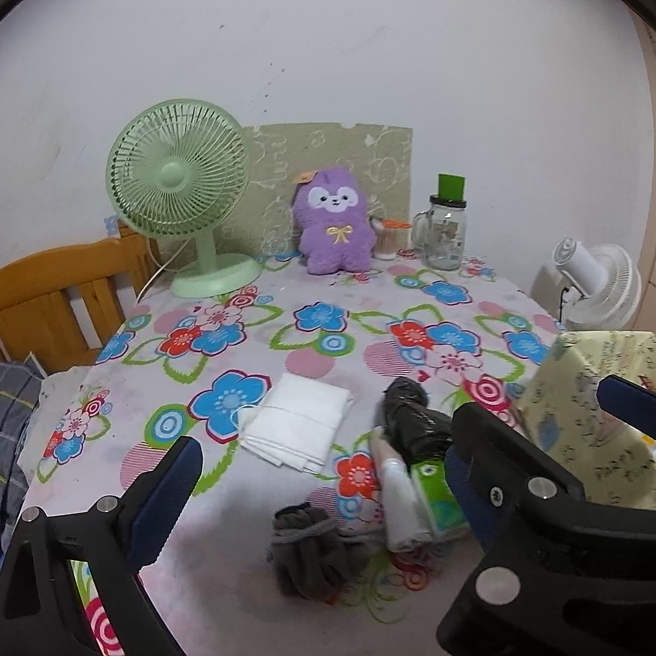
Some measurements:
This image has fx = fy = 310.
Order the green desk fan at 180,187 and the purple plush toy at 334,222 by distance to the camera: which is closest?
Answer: The green desk fan
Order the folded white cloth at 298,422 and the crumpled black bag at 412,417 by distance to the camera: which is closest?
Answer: The crumpled black bag
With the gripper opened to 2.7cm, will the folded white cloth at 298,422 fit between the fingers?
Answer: Nope
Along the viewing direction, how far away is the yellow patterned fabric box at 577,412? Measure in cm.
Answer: Around 16.7cm
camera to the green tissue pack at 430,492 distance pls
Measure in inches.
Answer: Around 6.8in
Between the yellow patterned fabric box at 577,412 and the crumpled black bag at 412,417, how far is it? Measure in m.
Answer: Around 0.130m
